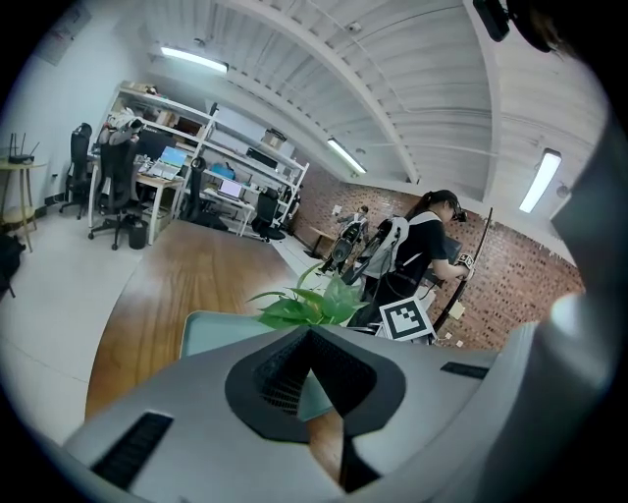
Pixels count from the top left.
closest to lens, the point at x=200, y=231 or the point at x=216, y=331 - the point at x=216, y=331
tray in view - yes
the point at x=332, y=299/the point at x=263, y=209 closer to camera - the point at x=332, y=299
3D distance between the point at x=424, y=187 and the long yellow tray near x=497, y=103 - long yellow tray not found
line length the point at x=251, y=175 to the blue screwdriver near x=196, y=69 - no blue screwdriver visible
